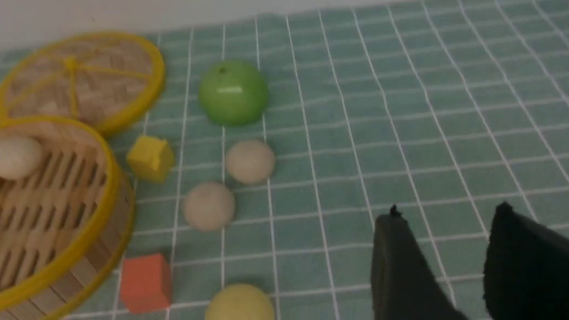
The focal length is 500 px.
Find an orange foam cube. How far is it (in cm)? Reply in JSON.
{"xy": [144, 279], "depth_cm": 42.8}
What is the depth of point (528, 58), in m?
0.577
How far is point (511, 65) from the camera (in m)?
0.575
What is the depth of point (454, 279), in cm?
41.8
